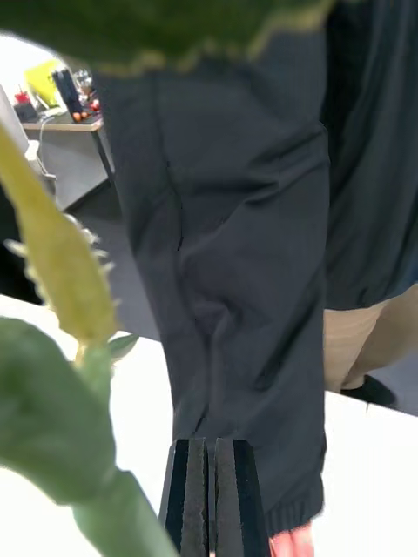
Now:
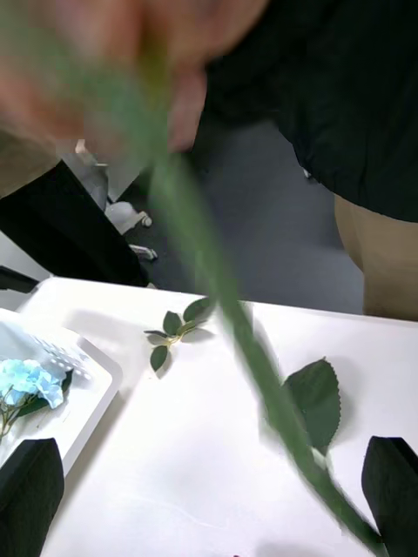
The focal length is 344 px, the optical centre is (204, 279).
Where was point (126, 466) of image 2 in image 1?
[13, 503]
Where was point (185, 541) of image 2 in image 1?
out of view
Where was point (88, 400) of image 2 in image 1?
out of view
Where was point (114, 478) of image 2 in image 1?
out of view
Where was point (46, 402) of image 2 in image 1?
out of view
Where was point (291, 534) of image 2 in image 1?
out of view
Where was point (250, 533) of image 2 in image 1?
out of view
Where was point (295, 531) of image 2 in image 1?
out of view
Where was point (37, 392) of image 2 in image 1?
out of view
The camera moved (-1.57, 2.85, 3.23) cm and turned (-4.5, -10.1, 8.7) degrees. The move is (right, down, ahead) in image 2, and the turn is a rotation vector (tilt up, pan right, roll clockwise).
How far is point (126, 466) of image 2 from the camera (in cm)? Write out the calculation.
In image 1: (13, 503)
Lens distortion: small
With the camera's turn undone = (13, 503) rotated by (4.5, 10.1, -8.7) degrees = (122, 472)
Parallax in y = 472 - 466 = 6 px, too small to triangulate
Depth by eye ≈ 44.4 cm
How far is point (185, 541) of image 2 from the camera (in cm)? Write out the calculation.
In image 1: out of view, so can't triangulate
Depth by eye ≈ 36.2 cm
